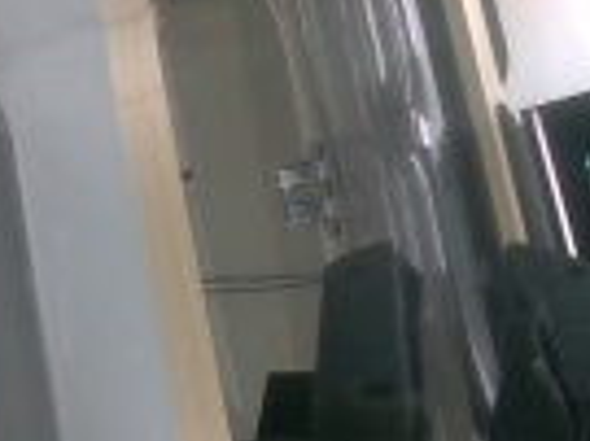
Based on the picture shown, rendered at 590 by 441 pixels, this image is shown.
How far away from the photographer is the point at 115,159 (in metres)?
0.385

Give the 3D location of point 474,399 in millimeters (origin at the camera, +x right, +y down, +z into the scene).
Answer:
(17, 17, 89)

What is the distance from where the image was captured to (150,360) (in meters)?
0.368

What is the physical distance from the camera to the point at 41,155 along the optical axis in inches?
13.17

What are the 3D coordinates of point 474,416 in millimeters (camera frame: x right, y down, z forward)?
(17, 19, 89)

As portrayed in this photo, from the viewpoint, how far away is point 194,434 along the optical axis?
384mm

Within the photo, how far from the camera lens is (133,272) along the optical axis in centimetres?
37.5

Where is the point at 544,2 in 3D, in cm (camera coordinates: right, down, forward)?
(108.8, -94.7, 410.1)

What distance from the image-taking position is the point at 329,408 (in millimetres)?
76

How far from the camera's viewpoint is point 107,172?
14.83 inches

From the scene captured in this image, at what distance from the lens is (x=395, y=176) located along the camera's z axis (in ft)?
0.317

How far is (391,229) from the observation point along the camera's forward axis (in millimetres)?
96
